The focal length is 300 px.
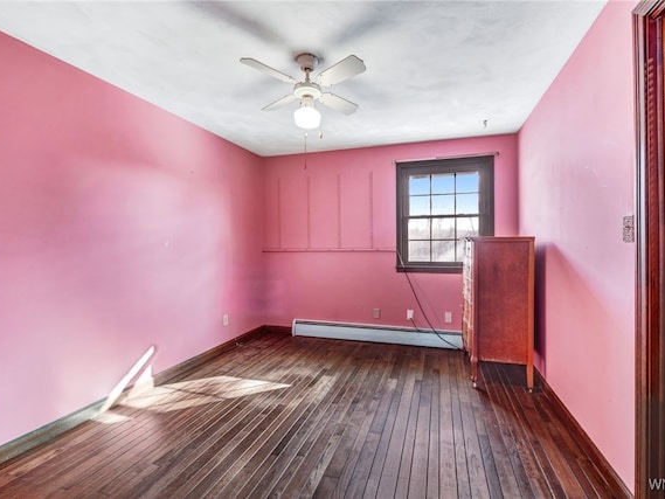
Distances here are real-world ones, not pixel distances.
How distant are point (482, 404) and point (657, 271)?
157 cm

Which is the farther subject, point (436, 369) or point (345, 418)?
point (436, 369)

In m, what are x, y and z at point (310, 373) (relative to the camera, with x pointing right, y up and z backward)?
(-0.21, -1.20, -2.93)

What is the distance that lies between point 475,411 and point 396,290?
5.83ft

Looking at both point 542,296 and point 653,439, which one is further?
point 542,296

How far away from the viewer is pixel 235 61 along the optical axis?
6.75 ft

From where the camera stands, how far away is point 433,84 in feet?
7.60

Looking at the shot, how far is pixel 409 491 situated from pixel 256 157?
13.1 ft

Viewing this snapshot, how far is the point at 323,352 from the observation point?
352 cm

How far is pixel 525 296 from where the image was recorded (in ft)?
8.20

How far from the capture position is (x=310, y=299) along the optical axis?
13.7 ft

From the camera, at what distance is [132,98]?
101 inches

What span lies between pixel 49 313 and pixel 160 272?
87 centimetres

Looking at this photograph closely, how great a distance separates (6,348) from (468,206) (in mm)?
4084

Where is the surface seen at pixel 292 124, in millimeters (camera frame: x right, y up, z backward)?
(-406, 1301, -3159)

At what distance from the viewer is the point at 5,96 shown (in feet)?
5.99

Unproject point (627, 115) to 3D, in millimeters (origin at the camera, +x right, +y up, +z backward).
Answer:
(1328, 605, -1304)

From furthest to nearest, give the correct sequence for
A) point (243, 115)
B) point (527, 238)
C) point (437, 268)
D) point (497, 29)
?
point (437, 268) → point (243, 115) → point (527, 238) → point (497, 29)

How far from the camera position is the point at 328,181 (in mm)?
4052

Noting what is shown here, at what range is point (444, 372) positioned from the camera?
2861 mm

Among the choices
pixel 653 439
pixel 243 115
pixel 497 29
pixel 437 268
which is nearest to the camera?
pixel 653 439

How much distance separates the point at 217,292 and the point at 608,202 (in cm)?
348

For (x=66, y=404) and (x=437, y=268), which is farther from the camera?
(x=437, y=268)
